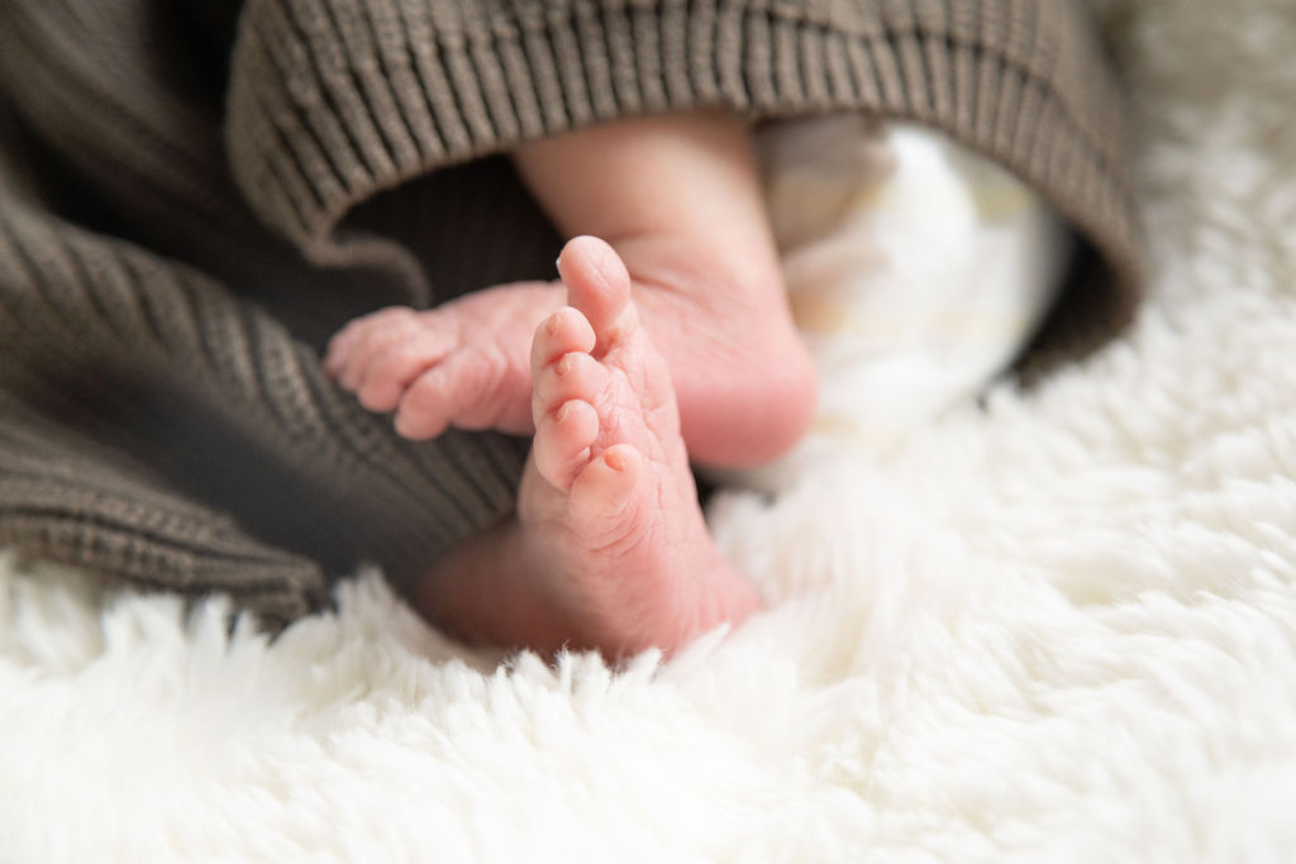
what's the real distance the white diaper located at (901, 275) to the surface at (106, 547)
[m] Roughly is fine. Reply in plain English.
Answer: Somewhere around 0.16 m.
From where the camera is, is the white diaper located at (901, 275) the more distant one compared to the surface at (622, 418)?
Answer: Yes.
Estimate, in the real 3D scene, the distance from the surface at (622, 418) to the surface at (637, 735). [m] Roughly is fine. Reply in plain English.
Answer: About 0.05 m, straight-line.
